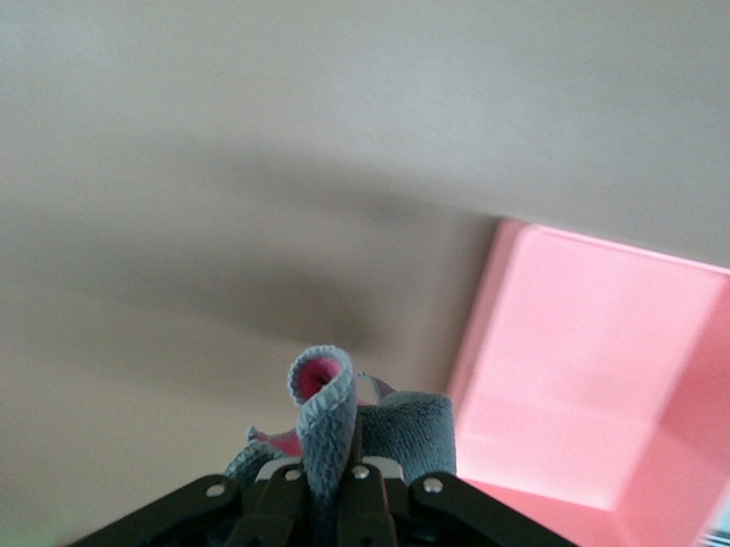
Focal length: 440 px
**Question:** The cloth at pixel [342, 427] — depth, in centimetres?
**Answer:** Somewhere near 12.1 centimetres.

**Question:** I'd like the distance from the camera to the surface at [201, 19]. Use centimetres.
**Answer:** The camera is 39.3 centimetres from the surface at [201, 19].

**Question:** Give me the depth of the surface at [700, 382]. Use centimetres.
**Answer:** That's 42.3 centimetres.

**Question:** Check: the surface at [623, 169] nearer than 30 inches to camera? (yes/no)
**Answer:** yes

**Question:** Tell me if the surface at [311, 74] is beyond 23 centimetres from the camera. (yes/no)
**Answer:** yes

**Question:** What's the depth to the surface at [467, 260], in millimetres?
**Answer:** 434 millimetres or so.

